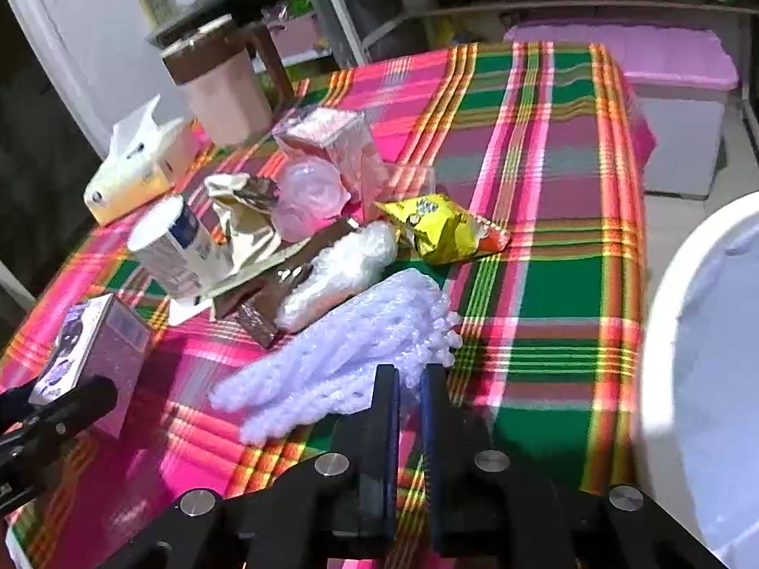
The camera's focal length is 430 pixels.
1. Can you estimate how long the yellow snack bag is? Answer in inches. Round it.
2 inches or so.
2. I want to know how far the yellow snack bag located at (x=443, y=228) is from the white bin located at (x=661, y=333). Answer in inches. Round it.
Just about 4 inches.
3. When you look at this photo, can you tell me which of the two, the white bin or the yellow snack bag, is positioned farther away from the camera that took it?
The yellow snack bag lies farther out.
